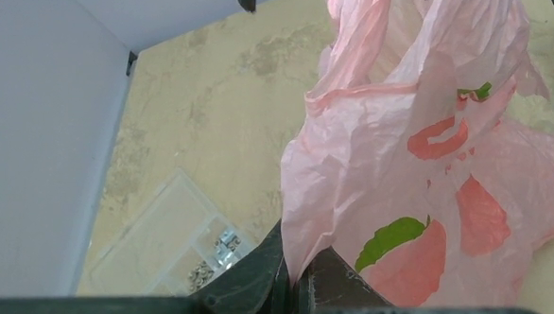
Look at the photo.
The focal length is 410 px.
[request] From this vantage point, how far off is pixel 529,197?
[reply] 30.6 centimeters
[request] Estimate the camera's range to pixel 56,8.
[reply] 75.2 centimeters
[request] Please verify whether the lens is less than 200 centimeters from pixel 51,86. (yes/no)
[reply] yes
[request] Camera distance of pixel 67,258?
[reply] 64.8 centimeters
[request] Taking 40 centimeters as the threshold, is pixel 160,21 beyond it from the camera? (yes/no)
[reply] yes
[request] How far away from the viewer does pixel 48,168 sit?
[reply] 66.4 centimeters
